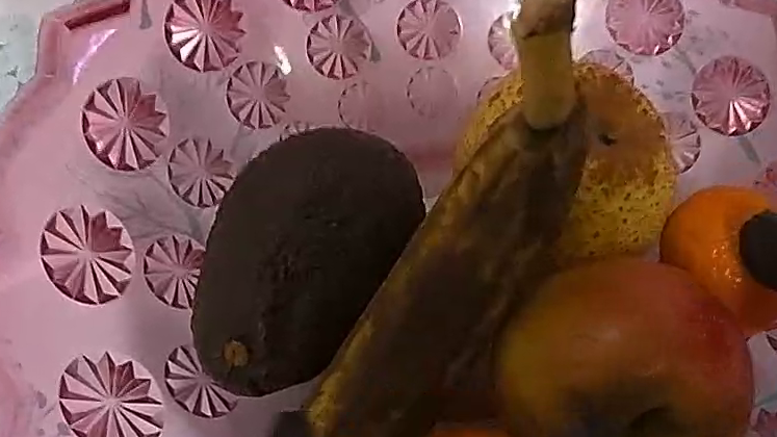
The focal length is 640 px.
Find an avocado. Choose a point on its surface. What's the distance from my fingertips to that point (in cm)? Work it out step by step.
Where the fingertips would meet: pixel (432, 435), depth ≈ 13.1 cm
Avocado: pixel (319, 217), depth ≈ 15.8 cm
Ahead = object depth − fingertip depth = 15.8 − 13.1 = 2.7 cm
Right of the fingertips ≈ -2.8 cm
Down from the fingertips ≈ -4.7 cm
Total distance = √(ahead² + right² + down²) = √(2.7² + (-2.8)² + (-4.7)²) = 6.1 cm
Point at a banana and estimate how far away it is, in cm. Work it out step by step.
Position in the image: (487, 241)
Edges: (407, 245), (517, 304)
Apparent size = √((517 − 407)² + (304 − 245)²) = 125 px
Actual size ≈ 2.9 cm
Depth = focal length × actual size ÷ apparent size = 640 × 2.9 ÷ 125 = 14.8 cm
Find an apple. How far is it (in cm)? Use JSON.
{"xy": [625, 340], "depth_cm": 13.5}
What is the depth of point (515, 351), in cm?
14.7
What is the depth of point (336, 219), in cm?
15.8
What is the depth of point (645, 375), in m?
0.133
